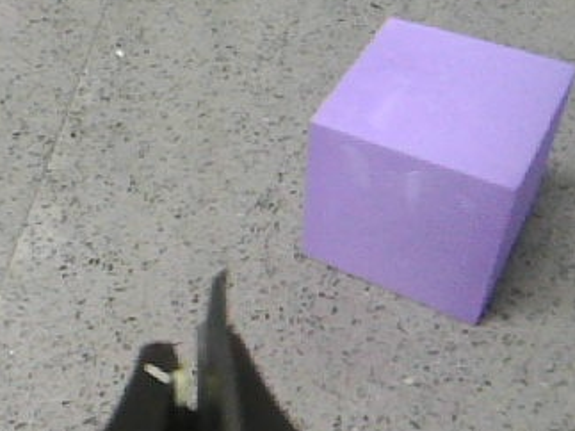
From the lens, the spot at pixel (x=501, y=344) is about 0.277m away.
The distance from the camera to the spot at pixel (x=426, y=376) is 0.268m.
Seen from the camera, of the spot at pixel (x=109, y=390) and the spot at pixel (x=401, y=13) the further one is the spot at pixel (x=401, y=13).
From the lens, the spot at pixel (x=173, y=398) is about 0.098m away.
